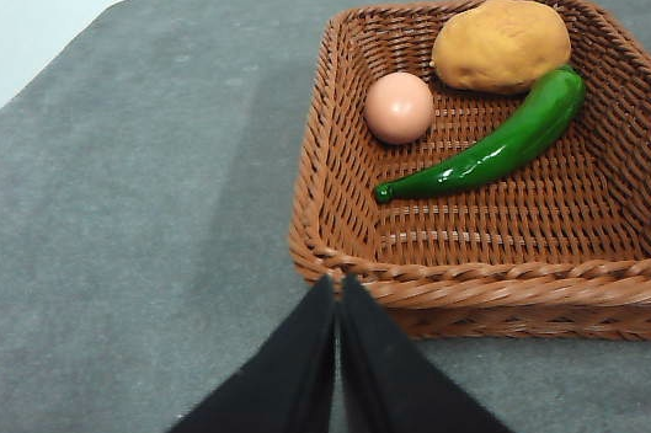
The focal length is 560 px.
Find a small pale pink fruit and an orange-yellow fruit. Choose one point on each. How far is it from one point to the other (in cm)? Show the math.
Small pale pink fruit: pixel (399, 105), depth ≈ 33.7 cm
Orange-yellow fruit: pixel (502, 42), depth ≈ 36.3 cm
Difference in the image plane ≈ 8.2 cm
Depth difference = 36.3 − 33.7 = 2.6 cm
Distance = √(difference in the image plane² + depth difference²) = √(8.2² + 2.6²) = 8.6 cm
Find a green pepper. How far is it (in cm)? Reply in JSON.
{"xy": [489, 153], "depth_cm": 30.9}
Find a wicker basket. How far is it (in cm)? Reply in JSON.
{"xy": [515, 287], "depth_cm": 19.2}
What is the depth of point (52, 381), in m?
0.244
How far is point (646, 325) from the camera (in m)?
0.230
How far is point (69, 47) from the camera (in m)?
0.594
